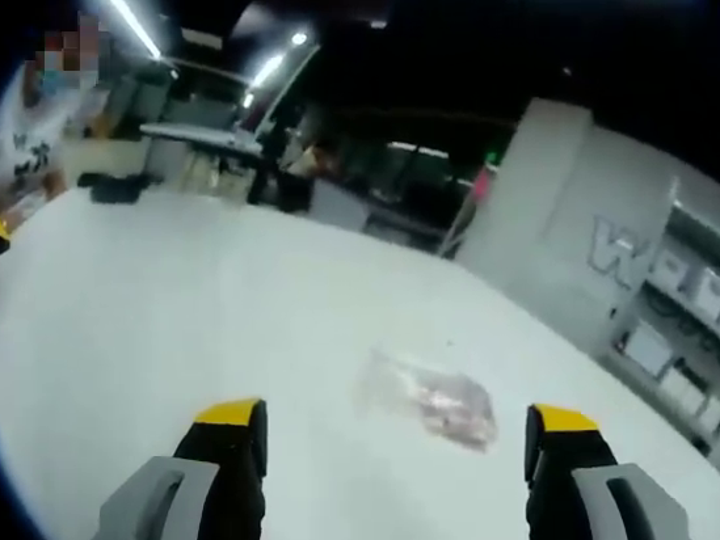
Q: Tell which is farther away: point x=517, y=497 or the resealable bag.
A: The resealable bag.
